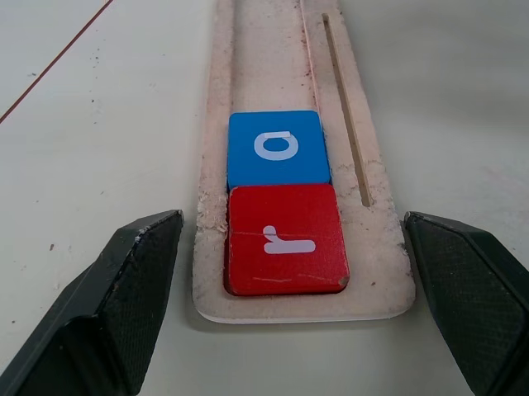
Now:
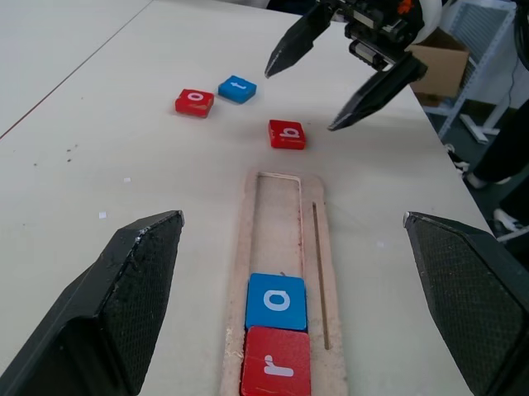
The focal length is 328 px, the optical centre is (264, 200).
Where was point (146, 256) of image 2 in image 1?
on the gripper
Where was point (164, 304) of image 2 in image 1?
on the gripper
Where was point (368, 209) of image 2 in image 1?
out of view
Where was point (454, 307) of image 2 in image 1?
on the gripper
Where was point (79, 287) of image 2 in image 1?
on the gripper
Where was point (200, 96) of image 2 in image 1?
out of view
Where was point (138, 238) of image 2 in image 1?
on the gripper
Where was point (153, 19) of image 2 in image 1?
out of view
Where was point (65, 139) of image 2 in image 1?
out of view
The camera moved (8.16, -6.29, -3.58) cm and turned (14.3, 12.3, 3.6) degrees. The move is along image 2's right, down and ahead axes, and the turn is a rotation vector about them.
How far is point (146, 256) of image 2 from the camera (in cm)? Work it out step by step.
Same point in image 1: it moves with the camera, so can't triangulate
Depth by eye ≈ 7.6 cm
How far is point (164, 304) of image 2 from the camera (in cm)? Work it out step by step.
Same point in image 1: it moves with the camera, so can't triangulate
Depth by eye ≈ 8.7 cm
